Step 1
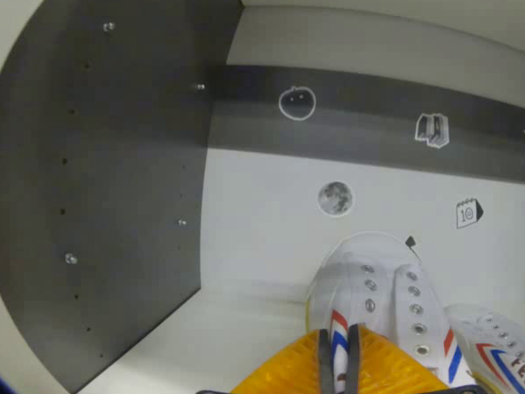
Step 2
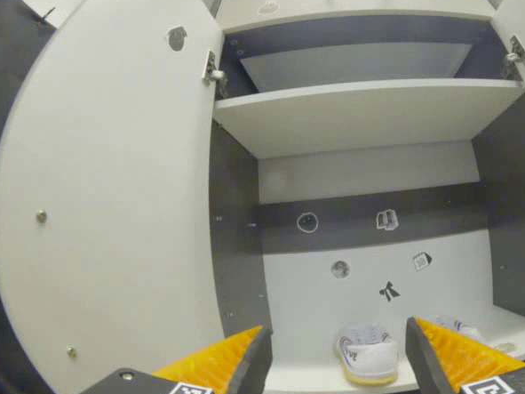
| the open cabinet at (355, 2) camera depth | 15 in. |
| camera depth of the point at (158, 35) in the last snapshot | 10 in. |
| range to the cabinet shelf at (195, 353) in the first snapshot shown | 10 in. |
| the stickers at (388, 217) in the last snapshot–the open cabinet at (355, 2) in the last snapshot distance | 20 in. |
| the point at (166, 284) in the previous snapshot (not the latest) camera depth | 11 in. |
